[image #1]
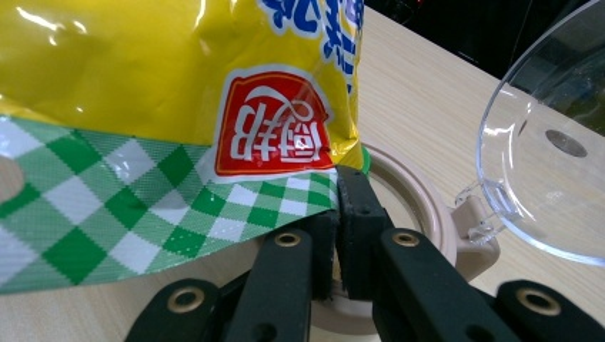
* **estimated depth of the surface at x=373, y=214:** 0.078 m
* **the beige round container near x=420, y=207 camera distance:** 0.123 m
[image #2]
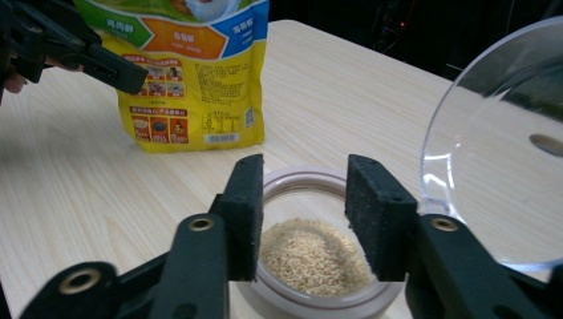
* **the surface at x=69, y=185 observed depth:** 0.250 m
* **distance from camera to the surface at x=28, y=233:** 0.213 m
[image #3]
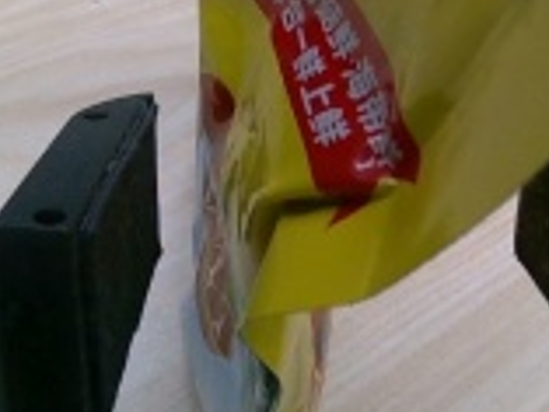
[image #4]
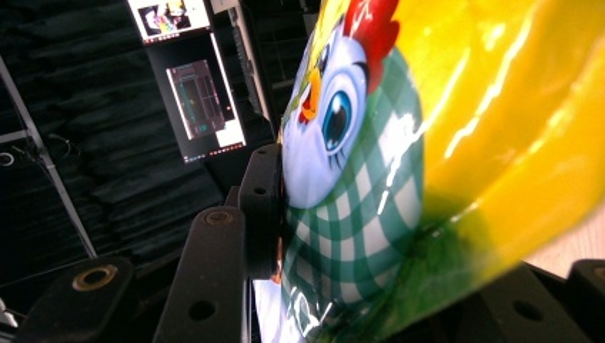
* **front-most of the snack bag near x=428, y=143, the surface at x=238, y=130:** the snack bag near x=428, y=143
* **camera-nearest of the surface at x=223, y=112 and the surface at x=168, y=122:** the surface at x=223, y=112
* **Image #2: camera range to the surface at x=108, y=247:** 0.210 m
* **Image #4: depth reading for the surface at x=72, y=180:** 1.969 m
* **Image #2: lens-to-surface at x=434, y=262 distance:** 0.062 m
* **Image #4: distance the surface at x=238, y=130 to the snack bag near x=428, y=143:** 1.661 m
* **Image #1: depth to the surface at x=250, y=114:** 0.081 m
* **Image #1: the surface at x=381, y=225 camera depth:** 0.077 m
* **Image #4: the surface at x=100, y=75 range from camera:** 1.832 m
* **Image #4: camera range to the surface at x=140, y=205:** 2.071 m
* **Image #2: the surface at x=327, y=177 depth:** 0.152 m
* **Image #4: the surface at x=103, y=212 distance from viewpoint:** 2.051 m
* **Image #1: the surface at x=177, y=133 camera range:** 0.068 m
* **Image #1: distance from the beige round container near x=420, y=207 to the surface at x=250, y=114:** 0.079 m
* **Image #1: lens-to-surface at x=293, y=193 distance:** 0.085 m
